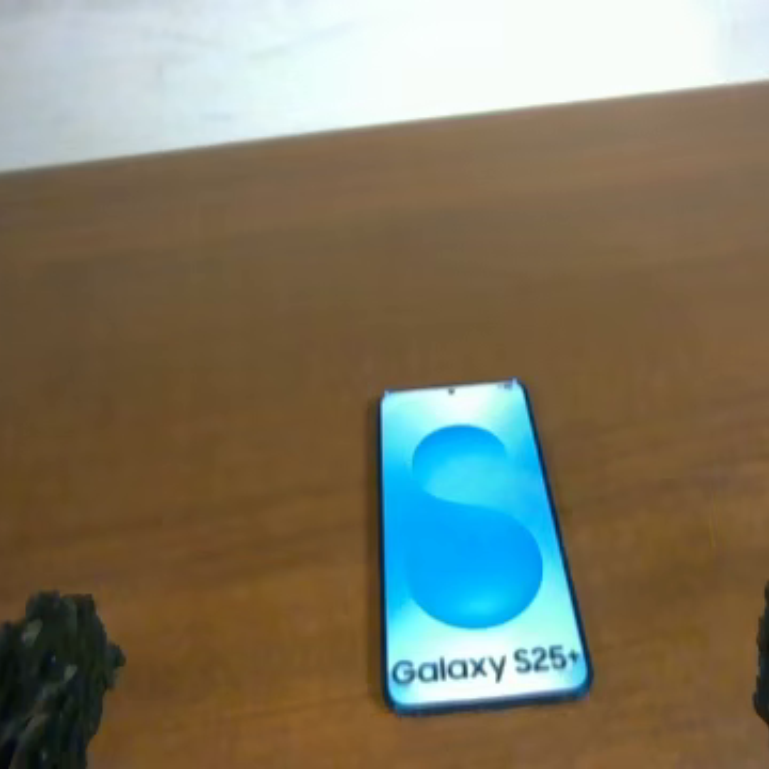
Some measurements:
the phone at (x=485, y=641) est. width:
7 cm.
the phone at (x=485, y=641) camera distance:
26 cm.
